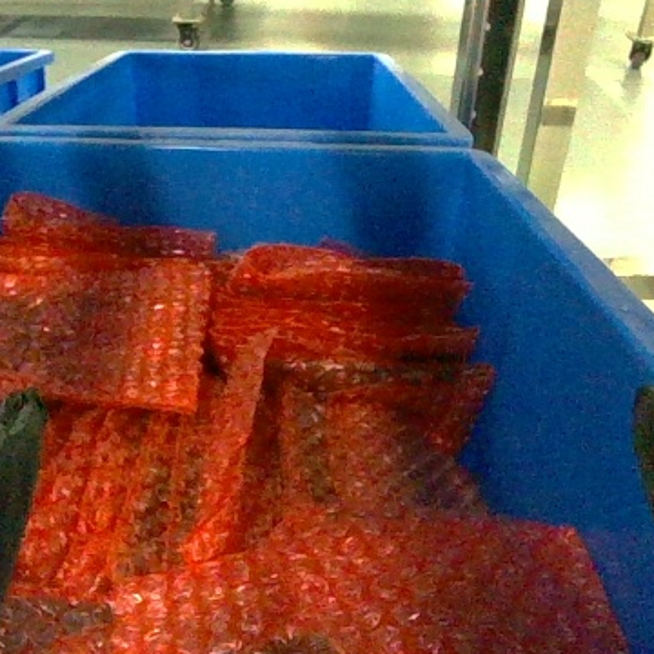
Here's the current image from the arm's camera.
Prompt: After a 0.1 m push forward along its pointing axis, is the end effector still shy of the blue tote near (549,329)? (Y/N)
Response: Y

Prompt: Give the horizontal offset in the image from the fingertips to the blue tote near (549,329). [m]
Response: 0.109 to the right

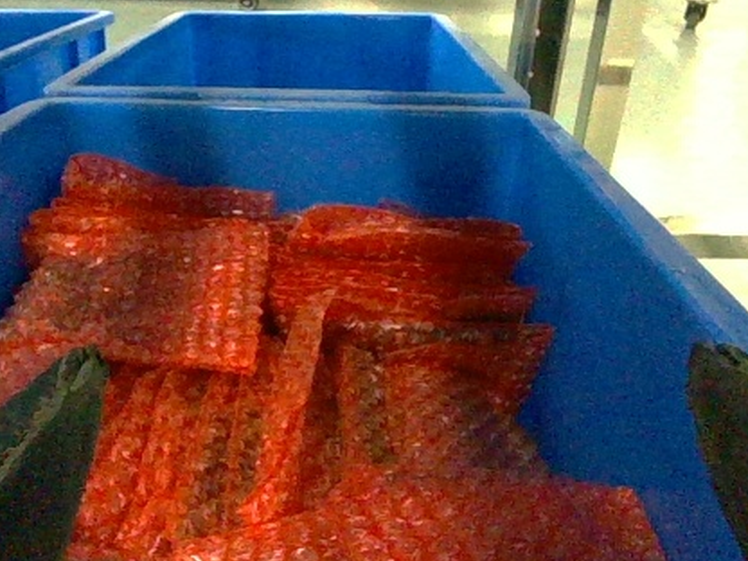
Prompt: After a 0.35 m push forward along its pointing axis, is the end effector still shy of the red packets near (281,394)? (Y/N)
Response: N

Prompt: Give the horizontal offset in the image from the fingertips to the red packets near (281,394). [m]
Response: 0.031 to the left

